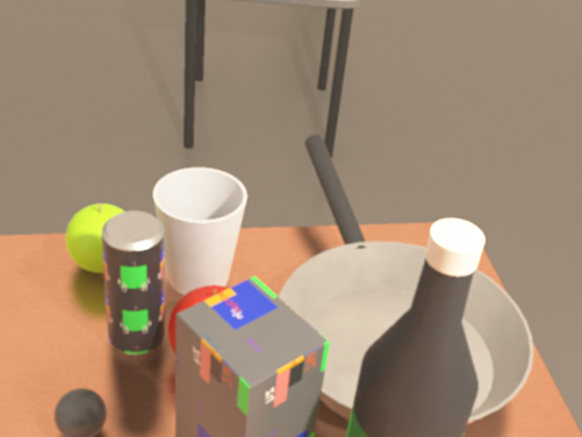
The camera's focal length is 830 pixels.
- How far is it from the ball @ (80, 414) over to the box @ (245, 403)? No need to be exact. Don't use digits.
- two hundred seventeen millimetres
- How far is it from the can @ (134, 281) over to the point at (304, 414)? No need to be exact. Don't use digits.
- two hundred twenty-two millimetres
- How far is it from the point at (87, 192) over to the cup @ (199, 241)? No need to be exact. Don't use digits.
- one thousand three hundred thirty-six millimetres
